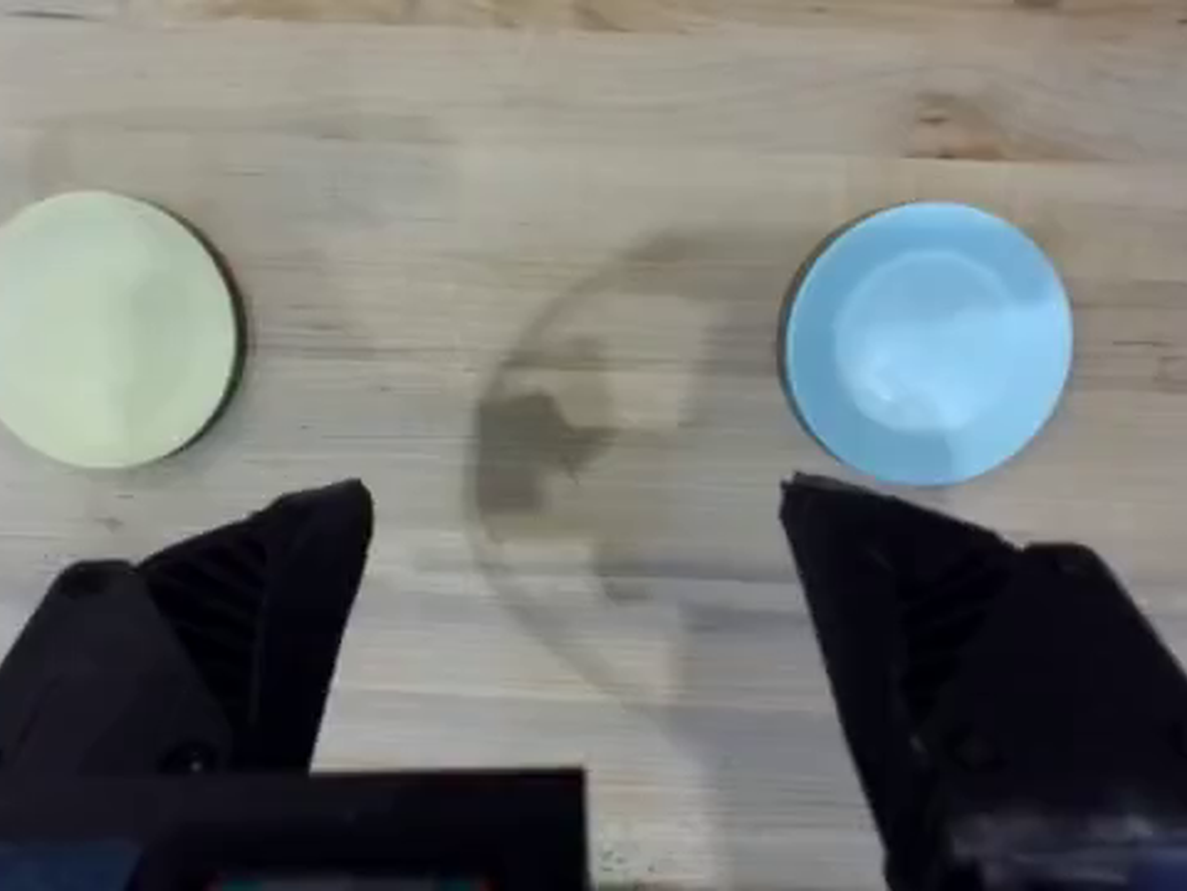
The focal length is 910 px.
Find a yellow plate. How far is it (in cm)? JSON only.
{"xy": [100, 305], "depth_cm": 38.1}
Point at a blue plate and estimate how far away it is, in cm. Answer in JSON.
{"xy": [931, 308], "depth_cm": 36.9}
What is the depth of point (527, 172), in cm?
37.1
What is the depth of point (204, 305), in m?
0.380
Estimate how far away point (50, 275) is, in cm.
38.0
